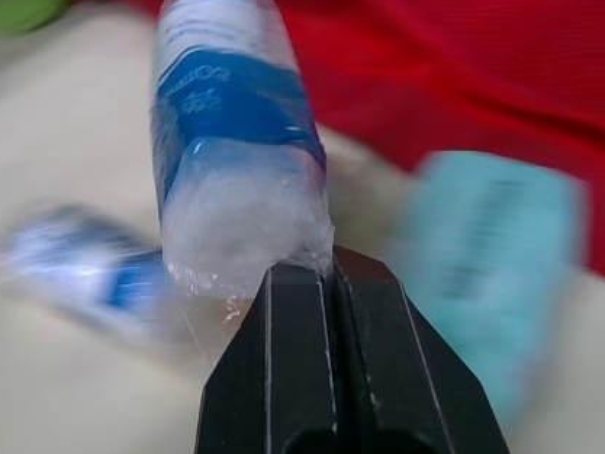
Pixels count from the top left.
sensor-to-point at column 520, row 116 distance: 205 mm
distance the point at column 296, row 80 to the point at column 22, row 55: 213 mm
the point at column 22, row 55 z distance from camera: 281 mm
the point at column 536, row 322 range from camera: 146 mm
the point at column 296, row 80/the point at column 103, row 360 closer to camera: The point at column 296, row 80
